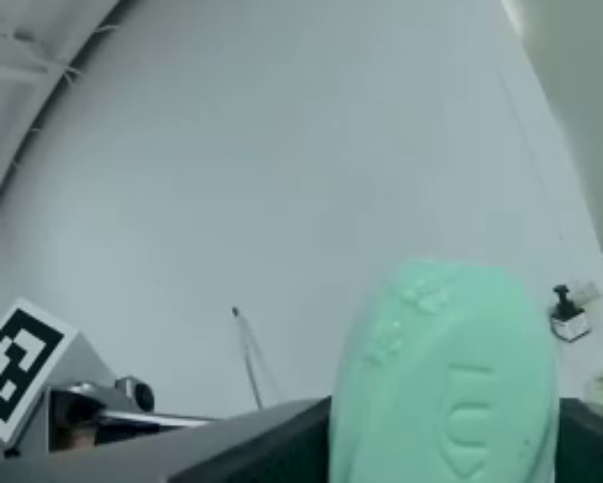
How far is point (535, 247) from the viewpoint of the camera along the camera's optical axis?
0.752 meters

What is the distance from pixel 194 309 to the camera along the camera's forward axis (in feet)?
4.871

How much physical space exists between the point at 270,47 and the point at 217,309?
37.87 inches

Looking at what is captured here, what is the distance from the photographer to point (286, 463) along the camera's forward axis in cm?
6.9

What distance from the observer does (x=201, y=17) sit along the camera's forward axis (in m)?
1.370

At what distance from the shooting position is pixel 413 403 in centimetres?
6.7

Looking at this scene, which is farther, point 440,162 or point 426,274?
point 440,162

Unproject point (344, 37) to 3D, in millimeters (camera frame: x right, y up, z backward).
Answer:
(94, 635, -1021)

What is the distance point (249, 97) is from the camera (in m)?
1.238

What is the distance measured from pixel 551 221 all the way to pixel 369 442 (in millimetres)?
898

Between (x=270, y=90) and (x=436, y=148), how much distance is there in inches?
24.14

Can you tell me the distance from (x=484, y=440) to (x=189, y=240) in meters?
1.476

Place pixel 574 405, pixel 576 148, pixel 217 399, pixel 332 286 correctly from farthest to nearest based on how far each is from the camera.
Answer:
pixel 217 399, pixel 332 286, pixel 576 148, pixel 574 405

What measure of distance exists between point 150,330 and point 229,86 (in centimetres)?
111.4

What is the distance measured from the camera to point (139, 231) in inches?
65.20

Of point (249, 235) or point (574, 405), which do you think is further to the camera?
point (249, 235)

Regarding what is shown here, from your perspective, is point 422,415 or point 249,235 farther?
point 249,235

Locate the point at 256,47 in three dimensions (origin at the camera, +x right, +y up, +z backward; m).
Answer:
(-0.195, 0.676, -1.213)

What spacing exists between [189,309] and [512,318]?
1542 millimetres

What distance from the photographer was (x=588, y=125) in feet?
2.368

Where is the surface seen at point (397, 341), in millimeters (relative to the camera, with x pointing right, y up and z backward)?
(20, -22, -73)

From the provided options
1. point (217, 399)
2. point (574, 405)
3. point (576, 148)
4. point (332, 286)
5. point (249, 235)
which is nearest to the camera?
point (574, 405)

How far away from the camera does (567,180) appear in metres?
0.691
